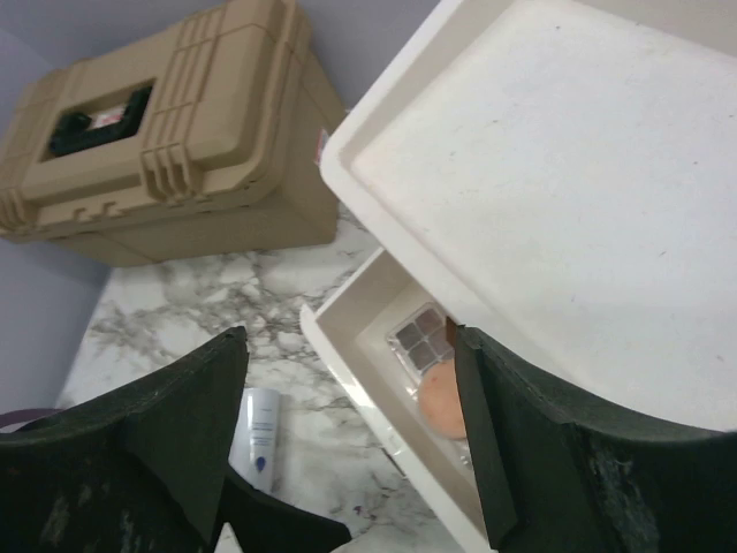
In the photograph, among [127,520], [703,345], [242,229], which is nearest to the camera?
[127,520]

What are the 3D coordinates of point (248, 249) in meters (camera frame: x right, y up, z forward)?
(-0.168, 0.041, 0.613)

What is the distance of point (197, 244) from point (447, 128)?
0.444 meters

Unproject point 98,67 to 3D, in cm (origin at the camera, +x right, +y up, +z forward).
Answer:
(-33.8, 26.2, 55.0)

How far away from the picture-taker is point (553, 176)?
0.226m

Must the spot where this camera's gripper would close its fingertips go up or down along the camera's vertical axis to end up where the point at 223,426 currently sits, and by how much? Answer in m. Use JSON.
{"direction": "down", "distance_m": 0.021}

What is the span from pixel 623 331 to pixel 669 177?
75 mm

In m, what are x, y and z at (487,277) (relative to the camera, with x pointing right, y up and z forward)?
(0.057, 0.001, 0.222)

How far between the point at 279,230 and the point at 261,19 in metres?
0.224

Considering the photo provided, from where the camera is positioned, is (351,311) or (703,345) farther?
(351,311)

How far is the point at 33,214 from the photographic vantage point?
528 mm

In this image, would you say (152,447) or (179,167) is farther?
(179,167)

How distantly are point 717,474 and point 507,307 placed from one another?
171mm

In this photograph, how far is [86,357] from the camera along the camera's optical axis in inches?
27.15

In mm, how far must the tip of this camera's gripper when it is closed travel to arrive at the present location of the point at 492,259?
103

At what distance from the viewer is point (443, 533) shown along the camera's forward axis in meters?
0.404

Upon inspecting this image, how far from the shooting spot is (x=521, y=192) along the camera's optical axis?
0.230 meters

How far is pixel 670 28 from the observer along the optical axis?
22.6 centimetres

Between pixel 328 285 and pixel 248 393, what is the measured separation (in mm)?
157

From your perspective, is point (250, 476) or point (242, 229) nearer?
point (250, 476)

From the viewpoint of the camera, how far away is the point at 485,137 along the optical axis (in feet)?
0.827

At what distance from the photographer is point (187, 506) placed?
10.0cm

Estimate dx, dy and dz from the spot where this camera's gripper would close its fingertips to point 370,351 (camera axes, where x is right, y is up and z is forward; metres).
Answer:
(0.004, -0.045, 0.258)

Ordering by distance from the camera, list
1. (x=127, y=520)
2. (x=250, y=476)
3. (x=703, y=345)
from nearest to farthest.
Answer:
(x=127, y=520)
(x=703, y=345)
(x=250, y=476)

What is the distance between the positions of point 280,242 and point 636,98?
439 millimetres

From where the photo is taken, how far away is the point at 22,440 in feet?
0.200

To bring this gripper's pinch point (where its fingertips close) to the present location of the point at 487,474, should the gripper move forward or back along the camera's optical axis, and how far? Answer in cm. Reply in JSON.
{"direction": "back", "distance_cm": 3.2}
